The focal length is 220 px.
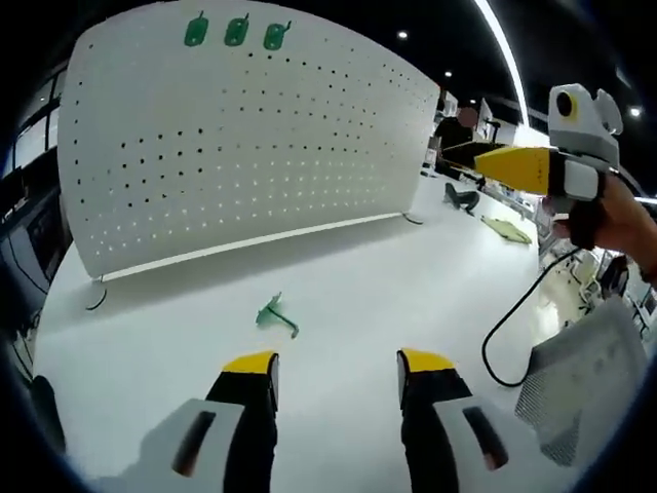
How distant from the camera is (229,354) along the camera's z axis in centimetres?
17.2

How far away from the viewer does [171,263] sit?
25.2cm

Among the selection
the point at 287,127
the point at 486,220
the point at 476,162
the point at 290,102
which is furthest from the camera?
the point at 486,220

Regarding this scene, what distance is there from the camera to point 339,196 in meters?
0.392

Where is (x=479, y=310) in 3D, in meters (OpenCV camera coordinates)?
(0.232, 0.094, 0.279)

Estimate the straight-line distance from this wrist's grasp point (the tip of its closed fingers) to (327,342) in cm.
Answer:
9.4

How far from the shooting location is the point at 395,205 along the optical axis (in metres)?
0.522

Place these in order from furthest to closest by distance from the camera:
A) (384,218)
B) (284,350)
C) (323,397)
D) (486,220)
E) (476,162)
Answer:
(486,220) > (384,218) > (284,350) > (323,397) > (476,162)

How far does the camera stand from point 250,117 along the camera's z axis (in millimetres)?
223

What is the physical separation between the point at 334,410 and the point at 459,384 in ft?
0.404

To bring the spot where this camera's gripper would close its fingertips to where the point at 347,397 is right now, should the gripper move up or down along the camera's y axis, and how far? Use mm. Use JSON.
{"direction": "down", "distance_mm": 77}

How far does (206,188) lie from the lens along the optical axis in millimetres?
239

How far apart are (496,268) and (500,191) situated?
3.079 m

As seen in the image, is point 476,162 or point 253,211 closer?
point 476,162

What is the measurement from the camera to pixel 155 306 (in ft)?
0.614

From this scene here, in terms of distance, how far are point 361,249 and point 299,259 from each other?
115mm

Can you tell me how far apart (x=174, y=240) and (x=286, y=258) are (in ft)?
0.561

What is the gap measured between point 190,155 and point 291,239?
212 millimetres

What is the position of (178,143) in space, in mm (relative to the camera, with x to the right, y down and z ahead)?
(-183, -128, 183)

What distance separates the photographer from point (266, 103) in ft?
0.729

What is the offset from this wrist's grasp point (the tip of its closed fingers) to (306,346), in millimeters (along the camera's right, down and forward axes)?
(-24, 43, 75)

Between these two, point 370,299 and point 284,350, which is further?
point 370,299

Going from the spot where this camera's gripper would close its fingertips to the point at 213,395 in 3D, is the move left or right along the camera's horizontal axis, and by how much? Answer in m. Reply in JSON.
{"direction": "left", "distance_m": 0.045}

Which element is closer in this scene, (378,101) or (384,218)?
(378,101)

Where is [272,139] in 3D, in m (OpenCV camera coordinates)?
(-0.083, -0.152, 0.258)

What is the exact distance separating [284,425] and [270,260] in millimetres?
223

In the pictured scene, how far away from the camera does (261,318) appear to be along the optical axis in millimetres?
215
